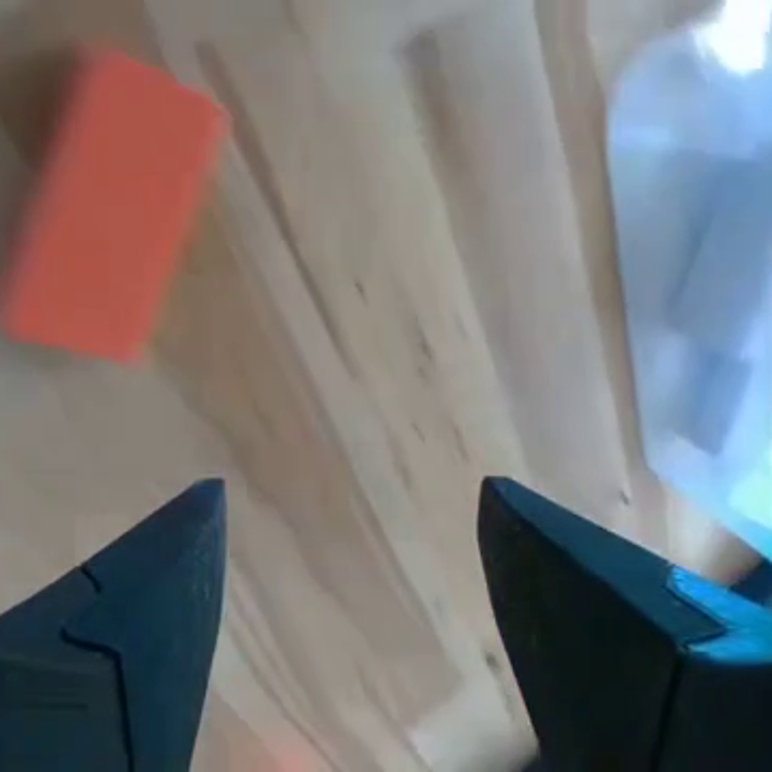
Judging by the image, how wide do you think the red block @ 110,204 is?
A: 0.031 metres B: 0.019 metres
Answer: A
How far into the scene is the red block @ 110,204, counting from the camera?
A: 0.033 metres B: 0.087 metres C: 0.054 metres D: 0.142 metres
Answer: D
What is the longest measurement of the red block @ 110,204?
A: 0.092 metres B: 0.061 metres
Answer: B
